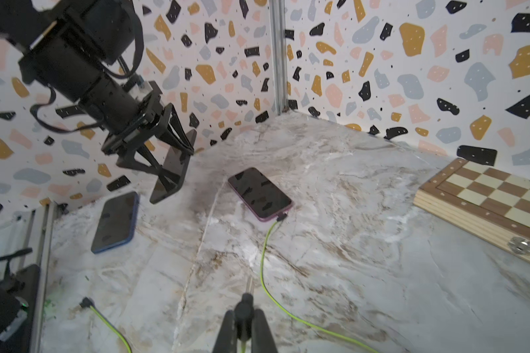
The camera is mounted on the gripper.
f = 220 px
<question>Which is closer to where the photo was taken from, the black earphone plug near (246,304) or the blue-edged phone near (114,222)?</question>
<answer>The black earphone plug, it seems.</answer>
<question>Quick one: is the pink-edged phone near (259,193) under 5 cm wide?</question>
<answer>No.</answer>
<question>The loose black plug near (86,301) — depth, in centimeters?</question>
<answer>The depth is 32.1 cm.</answer>
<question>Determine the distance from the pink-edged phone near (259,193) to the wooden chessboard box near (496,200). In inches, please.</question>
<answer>Close to 13.4 in.</answer>
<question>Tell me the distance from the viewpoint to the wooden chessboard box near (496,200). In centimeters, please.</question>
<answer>About 30.5 cm from the camera.</answer>
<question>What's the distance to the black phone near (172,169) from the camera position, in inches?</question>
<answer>15.3 in.</answer>
